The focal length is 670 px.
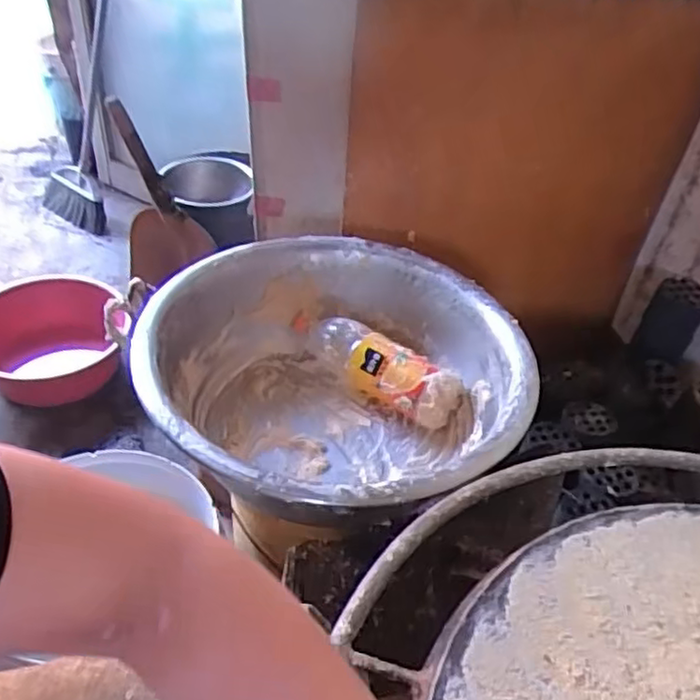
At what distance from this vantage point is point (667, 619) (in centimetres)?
57.8

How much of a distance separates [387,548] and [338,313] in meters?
0.495

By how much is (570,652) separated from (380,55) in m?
0.880

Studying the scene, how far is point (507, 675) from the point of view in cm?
52.6

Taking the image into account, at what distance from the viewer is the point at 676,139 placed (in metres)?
1.228

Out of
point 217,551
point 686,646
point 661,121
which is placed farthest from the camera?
point 661,121

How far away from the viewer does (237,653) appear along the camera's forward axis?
12.81 inches

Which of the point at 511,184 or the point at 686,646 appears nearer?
the point at 686,646

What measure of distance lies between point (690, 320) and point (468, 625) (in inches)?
36.68

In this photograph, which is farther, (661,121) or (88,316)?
(88,316)

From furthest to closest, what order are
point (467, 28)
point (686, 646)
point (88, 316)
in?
point (88, 316) → point (467, 28) → point (686, 646)

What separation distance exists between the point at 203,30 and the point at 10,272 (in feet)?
2.562

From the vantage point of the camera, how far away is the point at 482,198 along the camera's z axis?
1.266 m

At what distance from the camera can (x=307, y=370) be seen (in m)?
1.037

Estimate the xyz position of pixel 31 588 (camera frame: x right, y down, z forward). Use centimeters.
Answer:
(-13.9, 10.4, 29.3)

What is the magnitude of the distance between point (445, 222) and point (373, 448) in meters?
0.548

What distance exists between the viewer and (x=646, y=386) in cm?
119.1

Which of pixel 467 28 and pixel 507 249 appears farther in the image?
pixel 507 249

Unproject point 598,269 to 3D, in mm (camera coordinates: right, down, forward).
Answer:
(512, -165, 1384)

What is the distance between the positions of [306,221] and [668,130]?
67.7cm

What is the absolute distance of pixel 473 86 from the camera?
1103 millimetres

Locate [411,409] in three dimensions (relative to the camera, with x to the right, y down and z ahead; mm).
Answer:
(88, 85, 963)

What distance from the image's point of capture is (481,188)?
125.4 centimetres
